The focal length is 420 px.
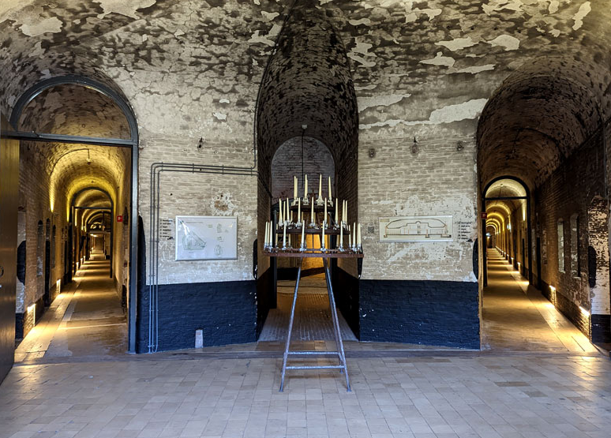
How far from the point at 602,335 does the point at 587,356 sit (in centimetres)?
157

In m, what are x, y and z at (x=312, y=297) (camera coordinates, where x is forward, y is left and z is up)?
(13.41, -0.24, -2.48)

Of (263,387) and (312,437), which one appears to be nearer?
(312,437)

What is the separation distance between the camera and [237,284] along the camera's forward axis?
7.64 m

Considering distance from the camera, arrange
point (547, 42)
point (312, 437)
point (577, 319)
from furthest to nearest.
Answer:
point (577, 319) → point (547, 42) → point (312, 437)

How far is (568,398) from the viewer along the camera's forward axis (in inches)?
196

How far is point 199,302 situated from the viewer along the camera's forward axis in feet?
24.3

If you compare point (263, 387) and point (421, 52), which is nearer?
point (263, 387)

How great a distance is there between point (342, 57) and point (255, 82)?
163 centimetres

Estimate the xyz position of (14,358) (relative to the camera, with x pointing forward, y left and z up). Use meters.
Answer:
(6.88, 4.67, -2.24)

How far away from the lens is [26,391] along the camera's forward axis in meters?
5.38

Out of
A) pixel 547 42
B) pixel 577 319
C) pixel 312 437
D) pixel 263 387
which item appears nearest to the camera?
pixel 312 437

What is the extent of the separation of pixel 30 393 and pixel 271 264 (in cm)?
687

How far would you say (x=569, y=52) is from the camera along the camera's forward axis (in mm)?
6536

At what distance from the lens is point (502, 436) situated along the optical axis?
4.02 m

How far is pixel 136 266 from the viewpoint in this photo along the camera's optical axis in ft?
23.5

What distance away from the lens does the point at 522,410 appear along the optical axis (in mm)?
4621

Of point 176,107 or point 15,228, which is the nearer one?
point 15,228

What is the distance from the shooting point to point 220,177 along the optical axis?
7.62 meters

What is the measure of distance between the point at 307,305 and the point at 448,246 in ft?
17.6

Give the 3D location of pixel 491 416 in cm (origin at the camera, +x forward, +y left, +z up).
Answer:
(448, -198, -210)

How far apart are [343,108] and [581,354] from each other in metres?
6.27

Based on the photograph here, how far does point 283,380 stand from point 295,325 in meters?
3.83
